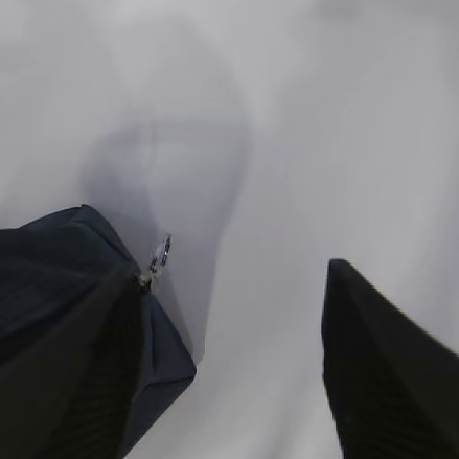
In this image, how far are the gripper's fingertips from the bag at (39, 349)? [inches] roughly 1.9 in
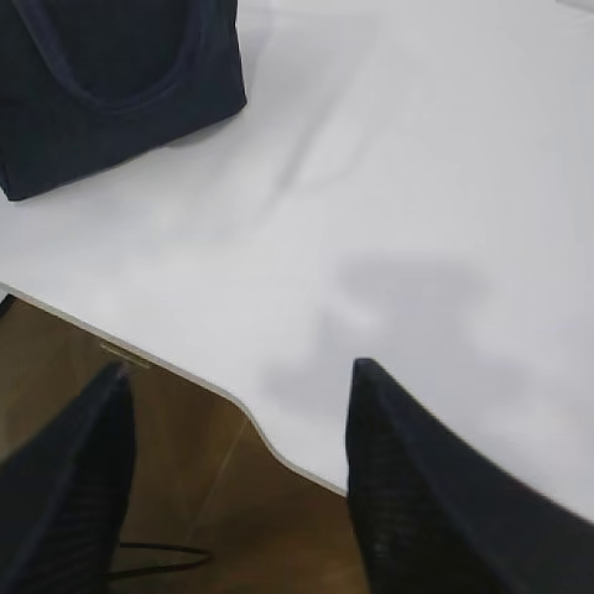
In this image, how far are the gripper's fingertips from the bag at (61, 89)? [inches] roughly 14.8 in
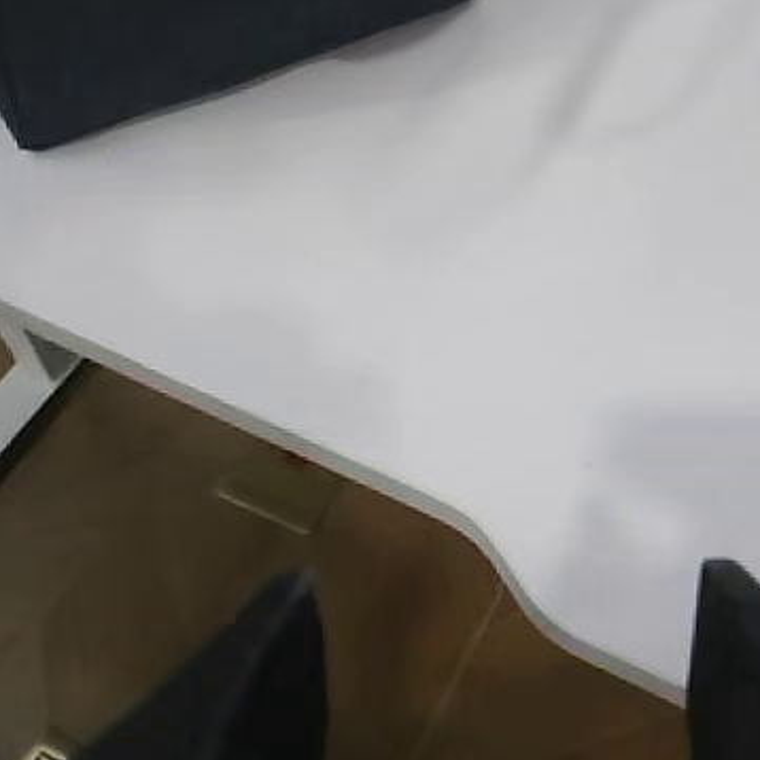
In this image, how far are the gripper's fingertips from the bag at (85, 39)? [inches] roughly 14.9 in
